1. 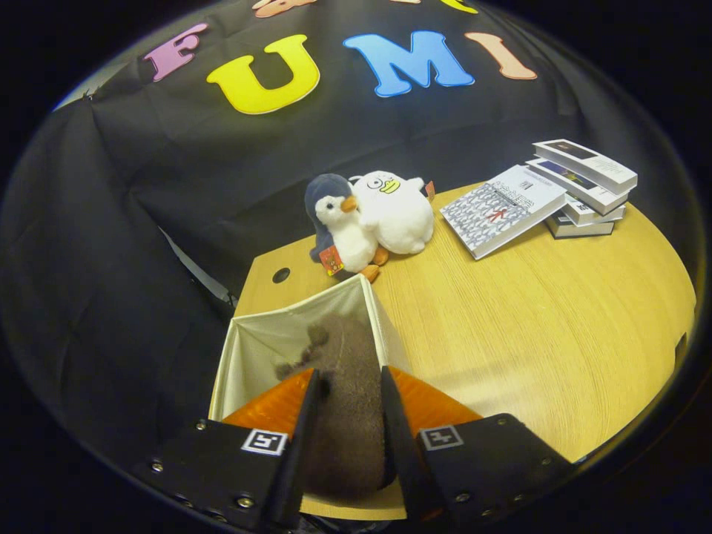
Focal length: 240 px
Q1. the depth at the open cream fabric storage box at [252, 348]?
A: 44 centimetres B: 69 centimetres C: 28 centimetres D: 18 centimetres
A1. C

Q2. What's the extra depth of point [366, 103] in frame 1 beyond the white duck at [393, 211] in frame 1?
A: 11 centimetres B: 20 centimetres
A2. A

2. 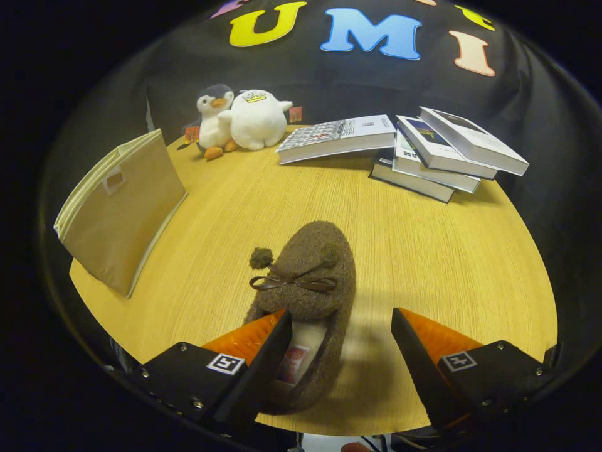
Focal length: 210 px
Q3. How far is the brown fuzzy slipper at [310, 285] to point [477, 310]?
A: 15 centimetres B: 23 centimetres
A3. B

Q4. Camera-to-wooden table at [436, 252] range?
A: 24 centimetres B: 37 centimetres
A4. A

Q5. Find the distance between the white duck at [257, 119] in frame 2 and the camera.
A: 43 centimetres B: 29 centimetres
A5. A

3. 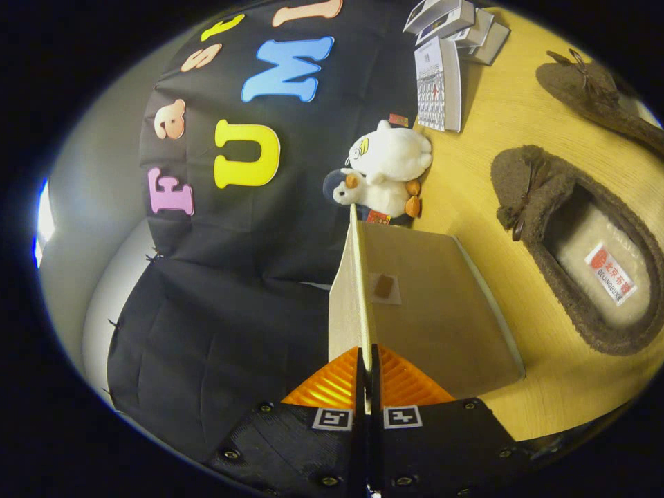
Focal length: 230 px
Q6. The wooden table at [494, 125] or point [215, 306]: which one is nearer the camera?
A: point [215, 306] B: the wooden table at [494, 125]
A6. B

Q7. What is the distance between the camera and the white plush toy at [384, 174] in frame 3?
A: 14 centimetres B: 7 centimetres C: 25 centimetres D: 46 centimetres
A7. D

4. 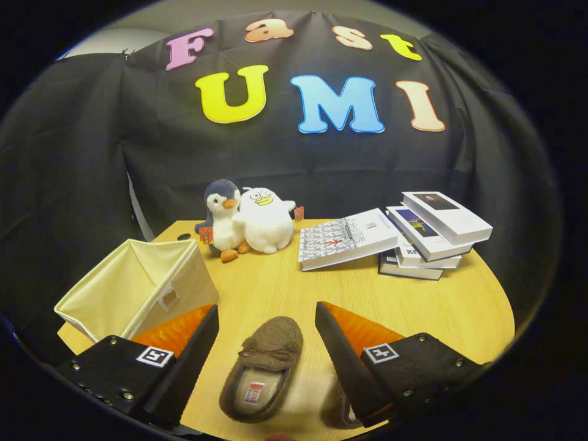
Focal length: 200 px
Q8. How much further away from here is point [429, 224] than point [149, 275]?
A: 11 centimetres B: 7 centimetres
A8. B

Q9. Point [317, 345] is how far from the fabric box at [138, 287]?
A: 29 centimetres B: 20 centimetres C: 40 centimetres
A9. C

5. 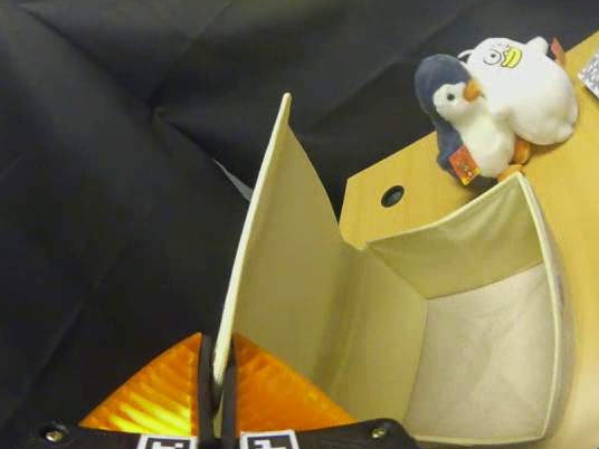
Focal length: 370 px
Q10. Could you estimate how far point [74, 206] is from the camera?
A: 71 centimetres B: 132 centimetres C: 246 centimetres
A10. A

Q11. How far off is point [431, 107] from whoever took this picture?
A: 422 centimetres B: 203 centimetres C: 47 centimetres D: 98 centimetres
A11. C

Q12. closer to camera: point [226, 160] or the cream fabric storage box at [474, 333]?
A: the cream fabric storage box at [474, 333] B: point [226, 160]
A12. A

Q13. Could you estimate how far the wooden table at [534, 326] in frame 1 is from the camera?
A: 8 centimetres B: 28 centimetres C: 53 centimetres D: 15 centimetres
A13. B

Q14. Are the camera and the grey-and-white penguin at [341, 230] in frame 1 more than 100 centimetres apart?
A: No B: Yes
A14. A

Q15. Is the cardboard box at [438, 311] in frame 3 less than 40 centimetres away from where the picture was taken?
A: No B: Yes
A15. B

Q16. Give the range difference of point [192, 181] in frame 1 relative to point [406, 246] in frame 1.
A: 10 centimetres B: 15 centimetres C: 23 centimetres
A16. B

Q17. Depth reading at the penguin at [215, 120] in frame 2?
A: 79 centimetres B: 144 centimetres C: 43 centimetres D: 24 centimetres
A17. C

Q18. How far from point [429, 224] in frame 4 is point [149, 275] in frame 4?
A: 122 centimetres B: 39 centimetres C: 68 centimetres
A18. C

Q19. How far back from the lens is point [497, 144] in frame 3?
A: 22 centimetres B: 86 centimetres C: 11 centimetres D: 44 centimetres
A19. A

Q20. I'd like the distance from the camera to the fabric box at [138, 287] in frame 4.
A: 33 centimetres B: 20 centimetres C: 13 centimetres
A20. A

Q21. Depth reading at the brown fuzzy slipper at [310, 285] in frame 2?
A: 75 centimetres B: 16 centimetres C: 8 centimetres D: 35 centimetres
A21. B

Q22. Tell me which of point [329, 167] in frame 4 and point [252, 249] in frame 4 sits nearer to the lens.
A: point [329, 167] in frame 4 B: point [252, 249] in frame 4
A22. B

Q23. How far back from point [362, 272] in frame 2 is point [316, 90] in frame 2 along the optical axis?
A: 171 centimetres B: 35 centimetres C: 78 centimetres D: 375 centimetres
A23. B

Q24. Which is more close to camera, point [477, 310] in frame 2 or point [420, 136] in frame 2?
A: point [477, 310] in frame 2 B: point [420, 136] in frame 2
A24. A

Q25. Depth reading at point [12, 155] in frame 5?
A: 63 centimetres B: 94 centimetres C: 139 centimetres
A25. A

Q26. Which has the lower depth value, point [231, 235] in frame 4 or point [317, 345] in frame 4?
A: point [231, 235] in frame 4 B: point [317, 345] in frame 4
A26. B

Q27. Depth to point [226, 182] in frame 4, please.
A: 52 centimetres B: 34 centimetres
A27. A

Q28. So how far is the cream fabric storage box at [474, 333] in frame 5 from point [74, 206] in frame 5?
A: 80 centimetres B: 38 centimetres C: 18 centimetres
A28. A

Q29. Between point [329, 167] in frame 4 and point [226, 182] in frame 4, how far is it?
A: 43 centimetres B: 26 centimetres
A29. A

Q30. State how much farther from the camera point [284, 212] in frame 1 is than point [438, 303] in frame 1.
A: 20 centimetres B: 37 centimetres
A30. B

